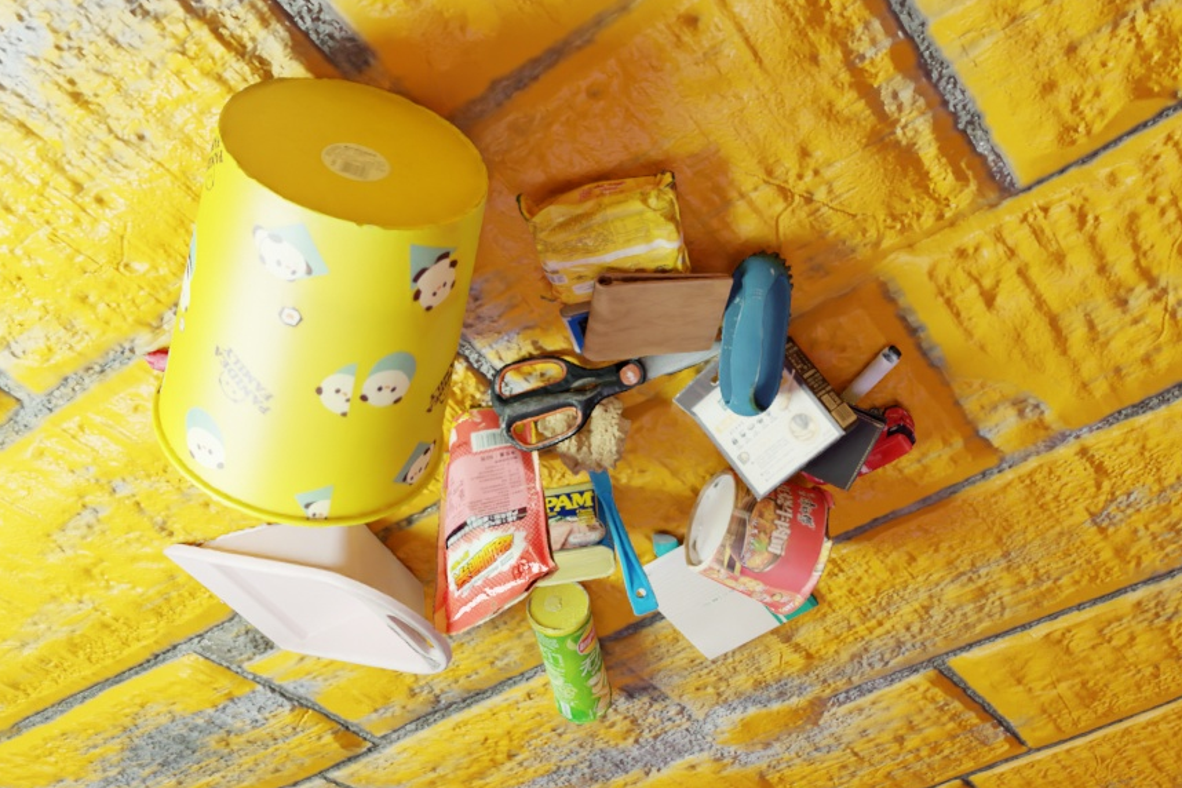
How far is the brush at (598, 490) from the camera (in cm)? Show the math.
Edge pixels: (605, 400), (640, 615)
Real size parallel to the image plane ≈ 20.8 cm
Apparent size = √((640 − 605)² + (615 − 400)²) = 218 px
Focal length ≈ 1260 px
Depth = focal length × real size / apparent size = 1260 × 20.8 / 218 = 120.2 cm
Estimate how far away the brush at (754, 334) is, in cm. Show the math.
Edge pixels: (763, 252), (745, 416)
Real size parallel to the image plane ≈ 14.0 cm
Apparent size = √((763 − 745)² + (416 − 252)²) = 165 px
Depth = focal length × real size / apparent size = 1260 × 14.0 / 165 = 106.9 cm
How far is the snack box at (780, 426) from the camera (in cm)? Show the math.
Edge pixels: (710, 362), (802, 470)
Real size parallel to the image plane ≈ 12.9 cm
Apparent size = √((802 − 710)² + (470 − 362)²) = 142 px
Depth = focal length × real size / apparent size = 1260 × 12.9 / 142 = 114.5 cm
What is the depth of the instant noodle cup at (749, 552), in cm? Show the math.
Edge pixels: (684, 544), (830, 544)
Real size parallel to the image plane ≈ 14.7 cm
Apparent size = 830 − 684 = 146 px
Depth = focal length × real size / apparent size = 1260 × 14.7 / 146 = 126.9 cm
